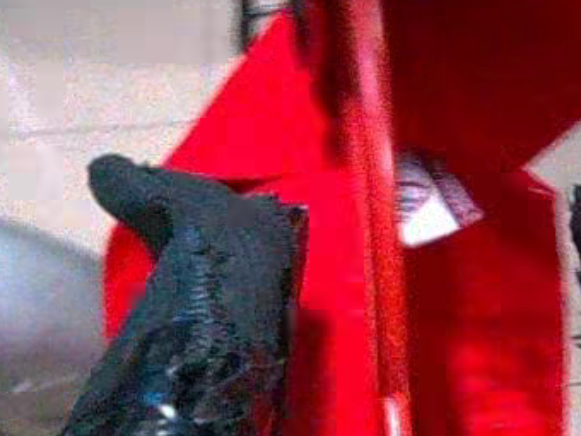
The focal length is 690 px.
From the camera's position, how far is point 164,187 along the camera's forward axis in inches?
3.36

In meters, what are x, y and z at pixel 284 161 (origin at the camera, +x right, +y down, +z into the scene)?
(-0.001, -0.014, 0.176)

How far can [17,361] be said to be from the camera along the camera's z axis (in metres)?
0.383

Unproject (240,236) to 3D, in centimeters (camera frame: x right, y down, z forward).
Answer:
(-0.5, 0.2, 7.9)

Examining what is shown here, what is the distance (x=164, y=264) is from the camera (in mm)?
73

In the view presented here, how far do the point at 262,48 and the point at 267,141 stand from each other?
25 millimetres

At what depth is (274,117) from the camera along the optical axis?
0.179m

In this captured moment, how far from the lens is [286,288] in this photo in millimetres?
81

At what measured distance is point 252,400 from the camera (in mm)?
67

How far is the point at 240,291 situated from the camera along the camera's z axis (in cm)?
7.2

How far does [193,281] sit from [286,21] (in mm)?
125

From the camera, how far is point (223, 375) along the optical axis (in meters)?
0.065

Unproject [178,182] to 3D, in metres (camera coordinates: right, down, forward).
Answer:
(-0.013, -0.005, 0.087)

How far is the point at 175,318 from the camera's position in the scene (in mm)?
67
